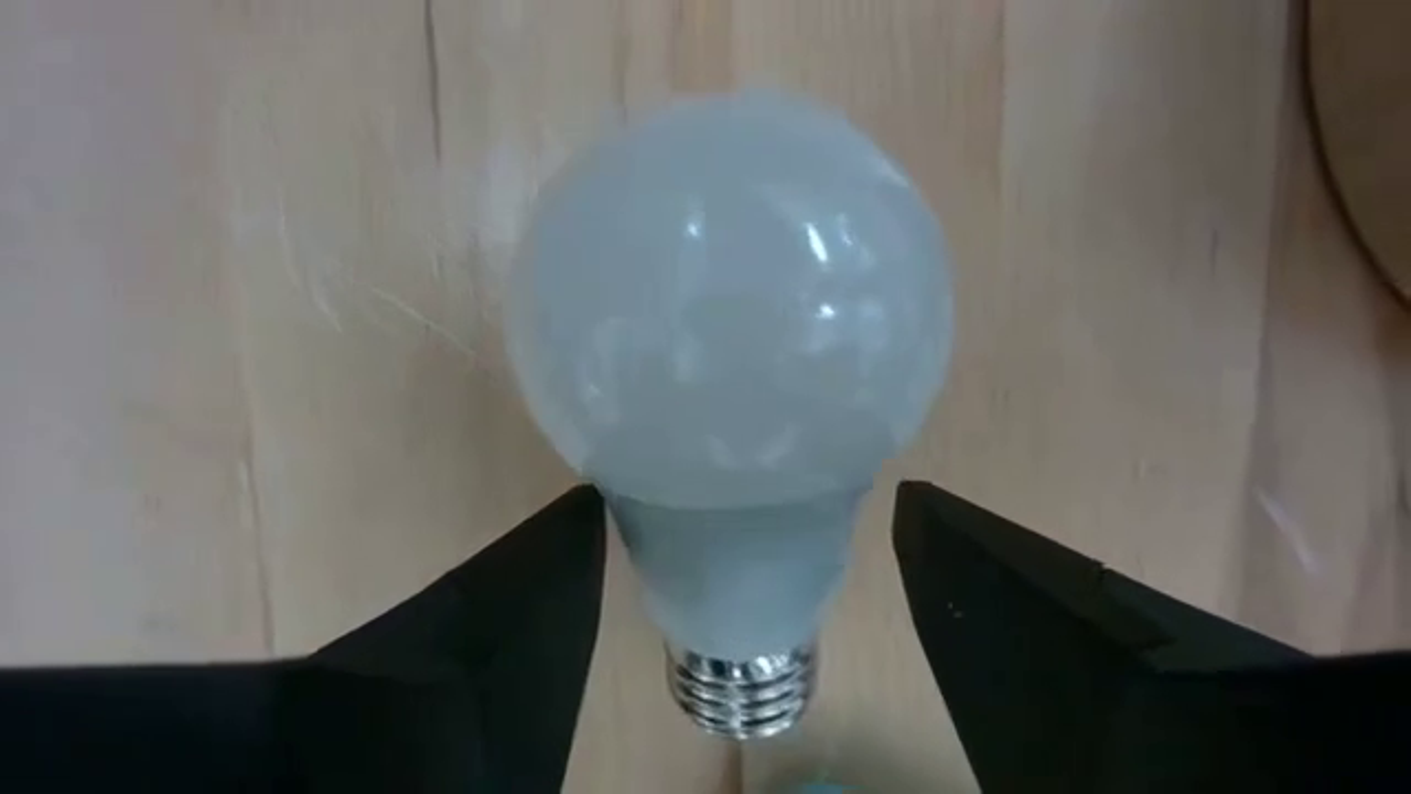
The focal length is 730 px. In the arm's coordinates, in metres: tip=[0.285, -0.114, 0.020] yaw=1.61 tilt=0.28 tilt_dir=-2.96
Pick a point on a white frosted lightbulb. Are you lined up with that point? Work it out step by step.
White frosted lightbulb: at (728, 351)
Spot straight below the gripper: (769, 516)
Error right in the image ≈ -0.007 m
Error up in the image ≈ 0.025 m
Image right, in the arm's axes = (cos(yaw), sin(yaw)) = (cos(1.61), sin(1.61)) = (-0.039, 0.999)
Image up, in the arm's axes = (-sin(yaw), cos(yaw)) = (-0.999, -0.039)
Move = error right * image right + error up * image up = -0.007 * (-0.039, 0.999) + 0.025 * (-0.999, -0.039) = (-0.025, -0.008) m
Goal = tip + move = (0.285, -0.114) + (-0.025, -0.008) = (0.260, -0.122) m
Length of the move = sqrt((-0.025)^2 + (-0.008)^2) = 0.026 m
Lined up (within 0.02 m)? 0.026 >= 0.02, so no
